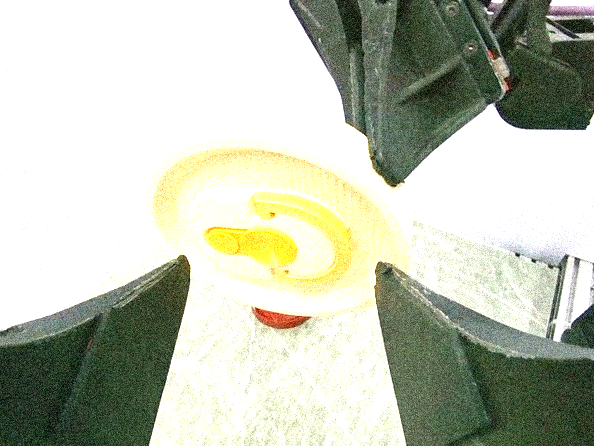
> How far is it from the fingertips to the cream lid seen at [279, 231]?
0.6 inches.
